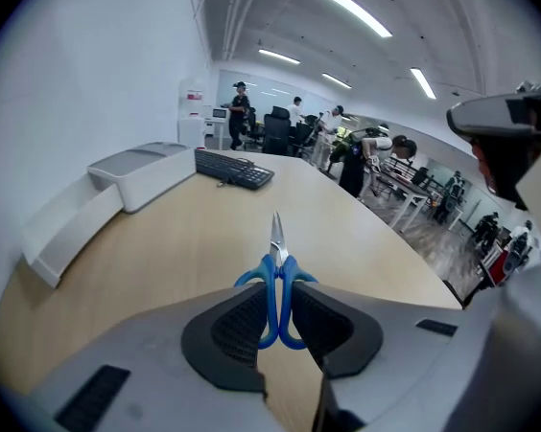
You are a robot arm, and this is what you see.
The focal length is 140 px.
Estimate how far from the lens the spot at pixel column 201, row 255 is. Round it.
I'd say 8 inches.

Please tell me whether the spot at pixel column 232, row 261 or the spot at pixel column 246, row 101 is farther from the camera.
That would be the spot at pixel column 246, row 101.

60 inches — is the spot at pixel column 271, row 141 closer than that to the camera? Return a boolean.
False

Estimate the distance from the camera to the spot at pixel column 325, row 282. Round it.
The spot at pixel column 325, row 282 sits about 8 inches away.

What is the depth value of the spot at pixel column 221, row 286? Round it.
Approximately 7 inches.

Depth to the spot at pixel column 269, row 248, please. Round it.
About 10 inches from the camera.

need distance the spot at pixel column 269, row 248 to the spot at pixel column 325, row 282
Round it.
Around 4 inches, point to point.

